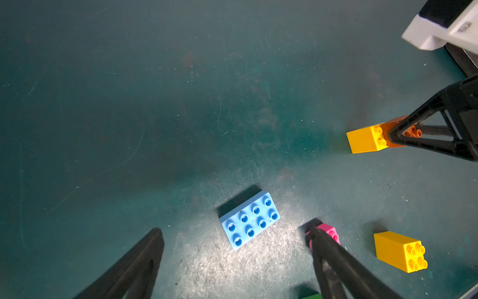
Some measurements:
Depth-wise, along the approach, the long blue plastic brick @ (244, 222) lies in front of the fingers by 2.5in.
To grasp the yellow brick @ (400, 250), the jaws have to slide right.
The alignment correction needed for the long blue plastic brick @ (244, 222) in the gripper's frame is 0.3in right and 2.4in down.
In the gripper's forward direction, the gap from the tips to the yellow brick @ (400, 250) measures 2.8in.
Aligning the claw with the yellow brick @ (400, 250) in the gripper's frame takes 8.2in right and 4.7in down.
